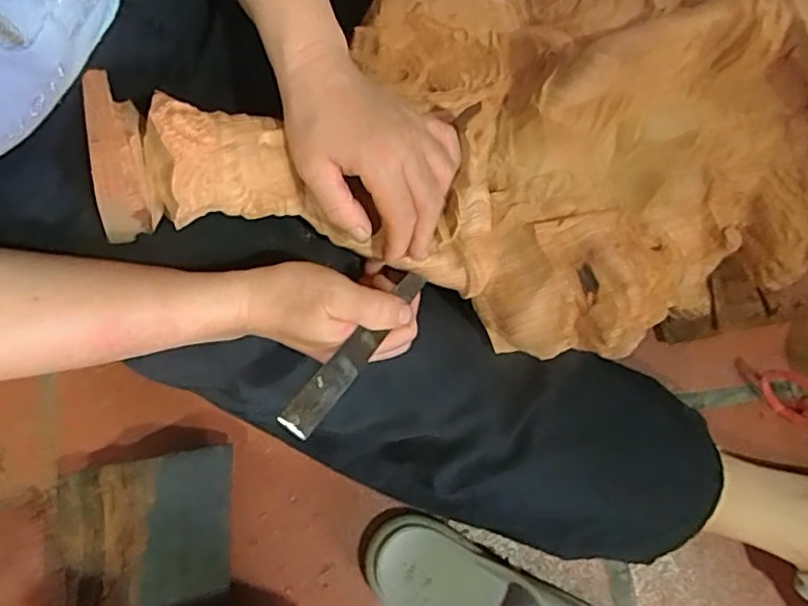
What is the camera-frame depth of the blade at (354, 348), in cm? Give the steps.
Edges: (418, 275), (289, 433)
True size across the line of sight ≈ 12.8 cm
Size in pixels = √((418 − 289)² + (433 − 275)²) = 204 px
Focal length ≈ 630 px
Distance from the camera = focal length × true size ÷ size in pixels = 630 × 12.8 ÷ 204 = 39.5 cm
